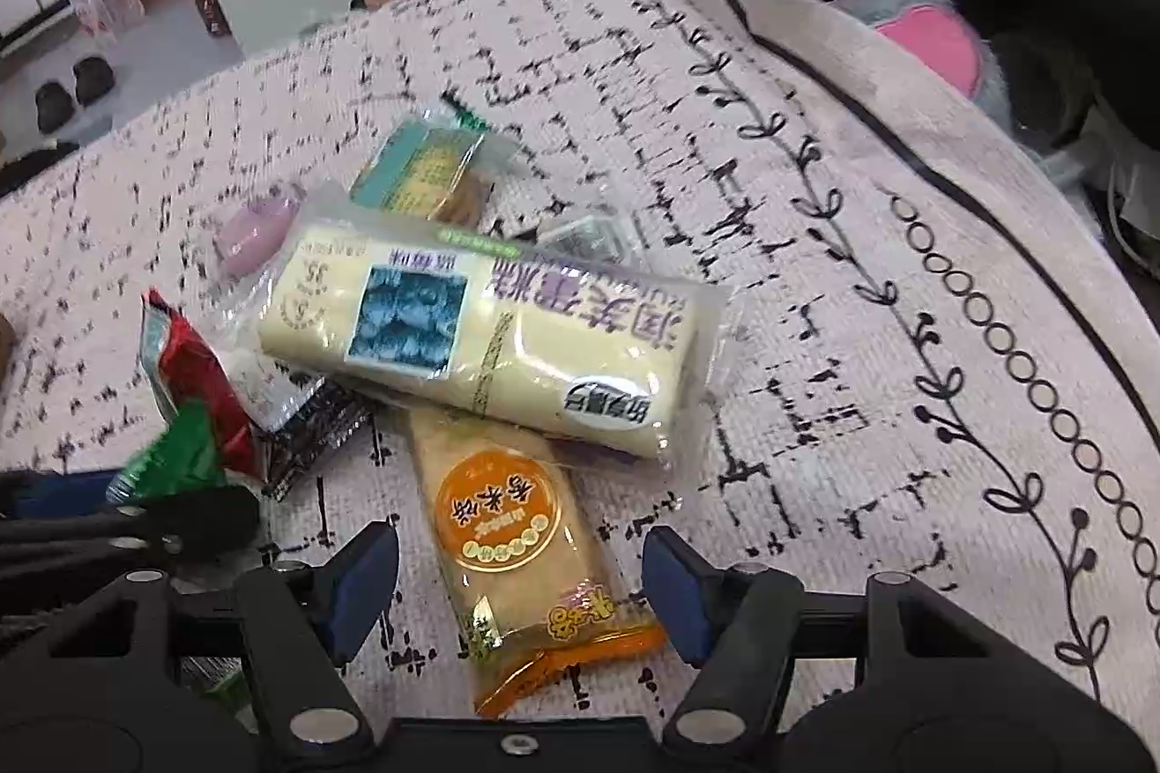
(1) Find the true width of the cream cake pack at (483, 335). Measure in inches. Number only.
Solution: 1.7
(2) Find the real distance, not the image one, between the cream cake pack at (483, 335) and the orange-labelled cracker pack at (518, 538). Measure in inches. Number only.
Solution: 1.9
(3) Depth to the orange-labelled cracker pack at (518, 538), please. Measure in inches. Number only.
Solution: 6.1
